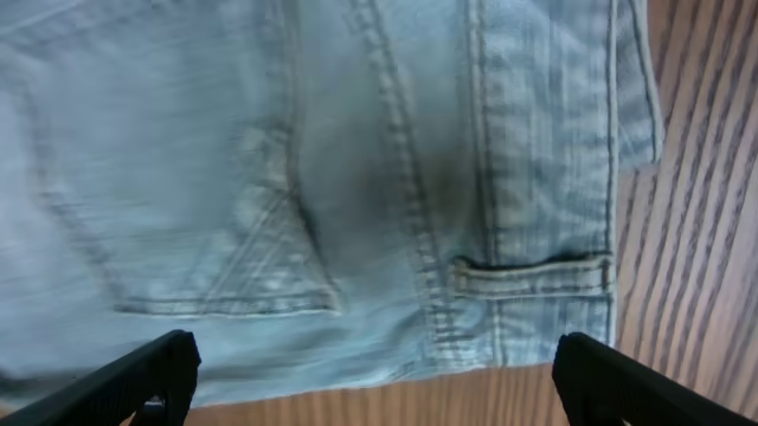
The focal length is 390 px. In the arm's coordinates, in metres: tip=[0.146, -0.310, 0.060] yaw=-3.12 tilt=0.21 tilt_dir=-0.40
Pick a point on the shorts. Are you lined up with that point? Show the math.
Shorts: pixel (354, 154)
Spot straight below the gripper: (402, 261)
Error right in the image: about -0.017 m
Error up in the image: about 0.038 m
Image right, in the arm's axes = (cos(yaw), sin(yaw)) = (cos(-3.12), sin(-3.12)) = (-1.000, -0.022)
Image up, in the arm's axes = (-sin(yaw), cos(yaw)) = (0.022, -1.000)
Move = error right * image right + error up * image up = -0.017 * (-1.000, -0.022) + 0.038 * (0.022, -1.000) = (0.018, -0.038) m
New position = tip + move = (0.146, -0.310) + (0.018, -0.038) = (0.164, -0.348) m
Length of the move = sqrt(0.018^2 + (-0.038)^2) = 0.042 m
Lined up (within 0.02 m)? 0.042 >= 0.02, so no
